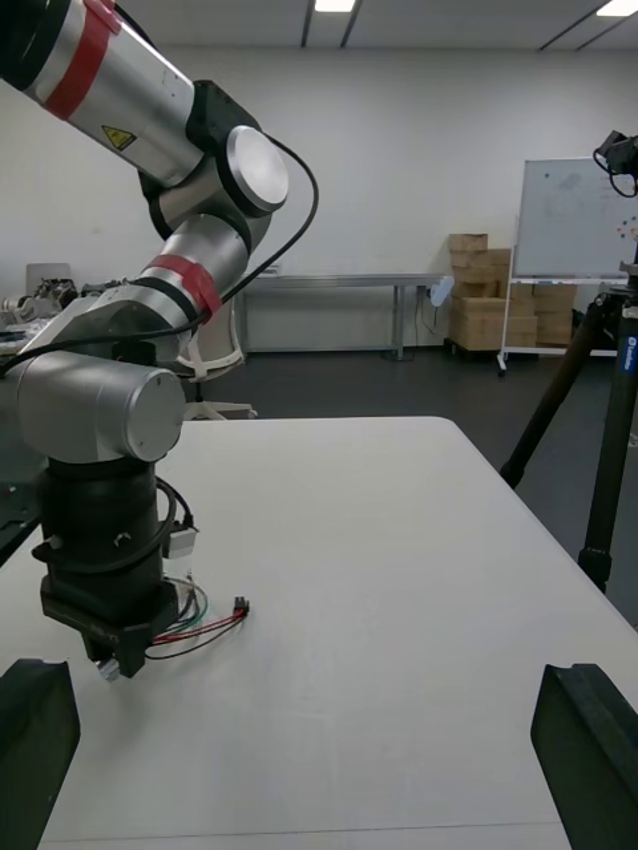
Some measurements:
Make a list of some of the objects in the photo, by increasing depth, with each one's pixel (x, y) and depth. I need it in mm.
1. black tripod: [616, 311]; 964 mm
2. white office chair: [215, 349]; 3017 mm
3. whiteboard: [573, 223]; 4350 mm
4. brown cardboard box: [556, 298]; 4865 mm
5. brown cardboard box: [553, 328]; 4954 mm
6. brown cardboard box: [475, 324]; 4961 mm
7. brown cardboard box: [497, 256]; 5037 mm
8. brown cardboard box: [457, 242]; 5129 mm
9. brown cardboard box: [460, 259]; 5167 mm
10. grey metal table: [399, 283]; 5222 mm
11. brown cardboard box: [461, 290]; 5242 mm

